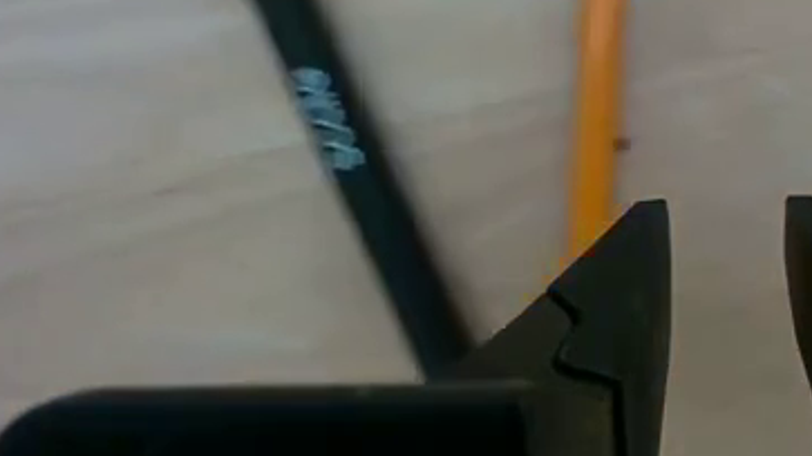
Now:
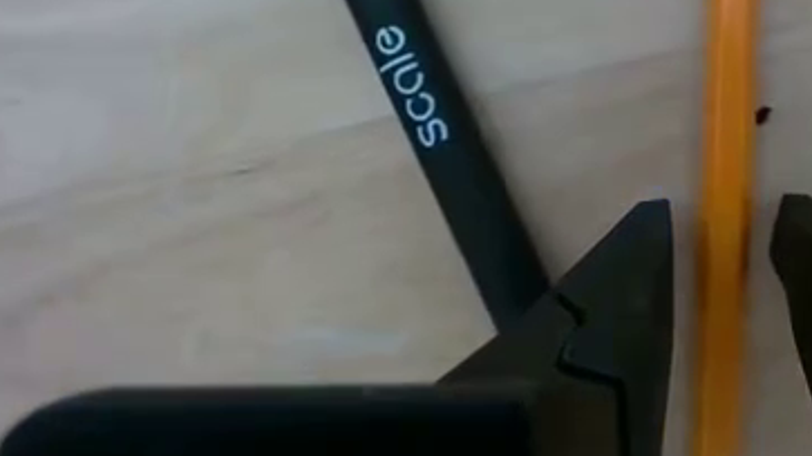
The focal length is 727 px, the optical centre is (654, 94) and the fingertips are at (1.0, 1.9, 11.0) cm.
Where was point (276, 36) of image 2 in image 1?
[200, 73]
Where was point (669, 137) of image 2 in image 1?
[542, 164]
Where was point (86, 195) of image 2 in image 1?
[23, 210]
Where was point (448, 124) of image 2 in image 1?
[363, 151]
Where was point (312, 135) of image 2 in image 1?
[231, 159]
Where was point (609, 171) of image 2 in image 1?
[492, 193]
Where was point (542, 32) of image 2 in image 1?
[436, 76]
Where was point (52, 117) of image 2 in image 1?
out of view
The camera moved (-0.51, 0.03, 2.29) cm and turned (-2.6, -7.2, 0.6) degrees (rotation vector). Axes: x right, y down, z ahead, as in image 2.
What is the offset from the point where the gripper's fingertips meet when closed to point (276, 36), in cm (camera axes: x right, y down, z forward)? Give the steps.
Same point in image 1: (200, 73)
Lens distortion: small
Without the rotation = (200, 73) rotated by (2.6, 7.2, -0.6) degrees = (317, 46)
Parallax in x = 317 - 276 = 41 px
Pixels from centre = 317 - 654 = -337 px
Depth = (focal length · move right - pixels from centre · move ahead) / parallax = (727 · (-0.51) - (-337) · 2.29) / 41 = (-370.77 - (-771.73)) / 41 = 400.96 / 41 = 9.8 cm
Right of the camera = (x - centre x) · depth / focal length = (276 - 654) · 9.8 / 727 = -5.1 cm
Down from the camera = (y - centre y) · depth / focal length = (36 - 94) · 9.8 / 727 = -0.8 cm
From the fingertips = (right, down, depth) - fingertips = (-5.1, -0.8, 9.8) - (1.0, 1.9, 11.0) = (-6.1, -2.7, -1.2) cm
If I closed now, would that point be between the fingertips? no
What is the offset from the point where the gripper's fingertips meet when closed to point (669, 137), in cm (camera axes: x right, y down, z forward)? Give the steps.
Same point in image 1: (542, 164)
Lens distortion: small
Without the rotation = (542, 164) rotated by (2.6, 7.2, -0.6) degrees = (635, 131)
Parallax in x = 635 - 669 = -34 px
Pixels from centre = 635 - 654 = -19 px
Depth = (focal length · move right - pixels from centre · move ahead) / parallax = (727 · (-0.51) - (-19) · 2.29) / (-34) = (-370.77 - (-43.51)) / (-34) = -327.26 / (-34) = 9.6 cm
Right of the camera = (x - centre x) · depth / focal length = (669 - 654) · 9.6 / 727 = 0.2 cm
Down from the camera = (y - centre y) · depth / focal length = (137 - 94) · 9.6 / 727 = 0.6 cm
From the fingertips = (right, down, depth) - fingertips = (0.2, 0.6, 9.6) - (1.0, 1.9, 11.0) = (-0.8, -1.3, -1.4) cm
If I closed now, would that point be between the fingertips? maybe
